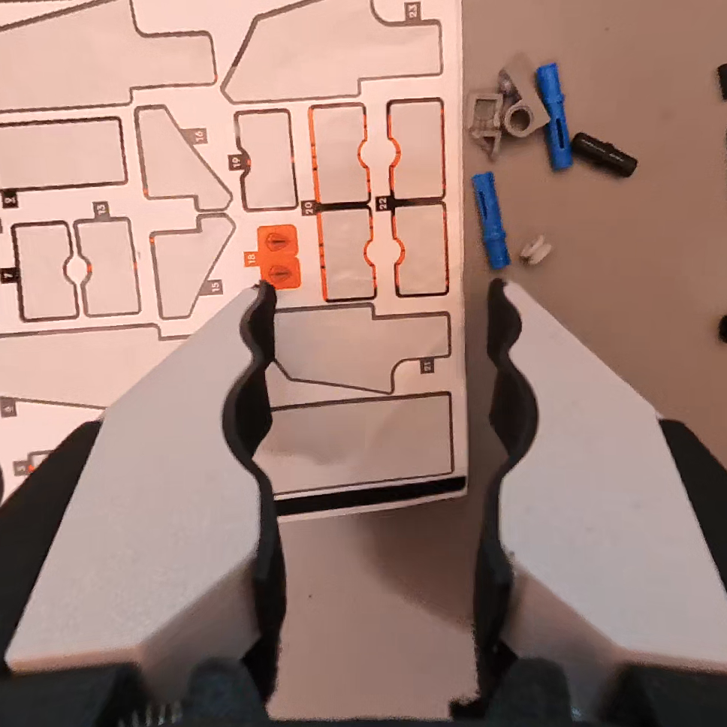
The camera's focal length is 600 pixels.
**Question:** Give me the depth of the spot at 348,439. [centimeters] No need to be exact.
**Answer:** approx. 17 cm

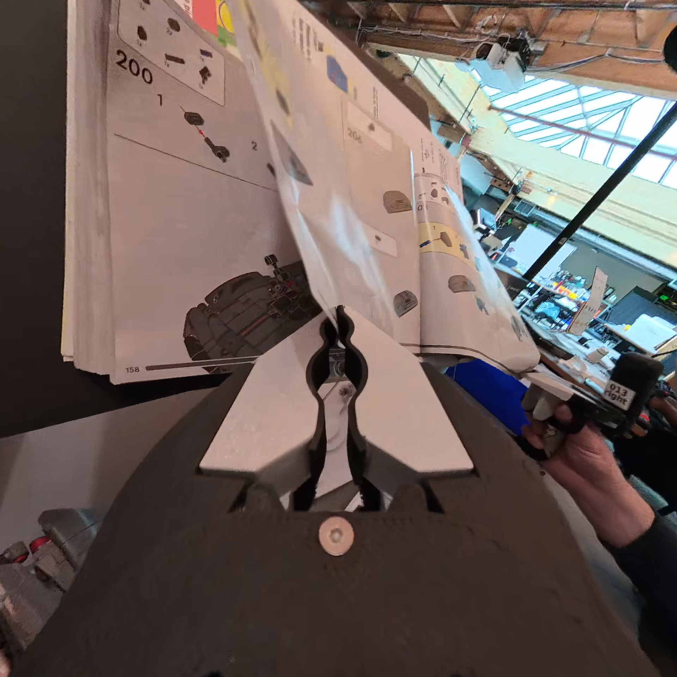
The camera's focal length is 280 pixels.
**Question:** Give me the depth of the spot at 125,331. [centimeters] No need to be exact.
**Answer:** approx. 14 cm

